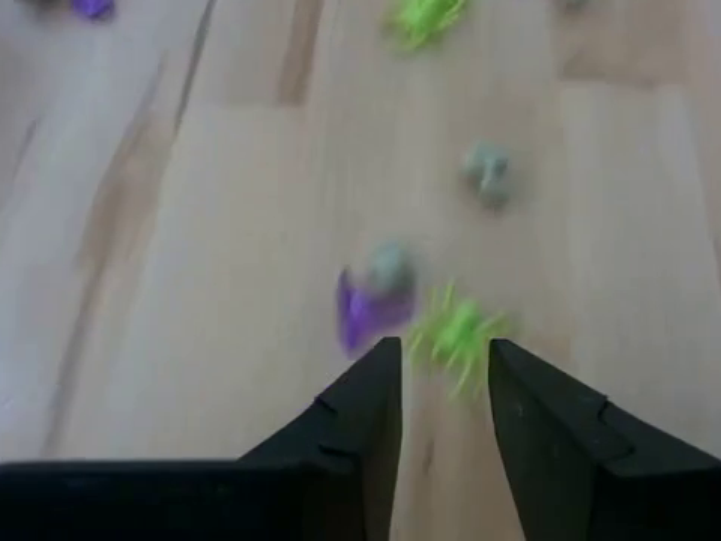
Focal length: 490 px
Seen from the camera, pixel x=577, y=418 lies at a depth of 6.6cm.
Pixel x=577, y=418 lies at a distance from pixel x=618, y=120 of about 12.6cm.
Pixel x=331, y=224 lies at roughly 15.5cm from the camera.
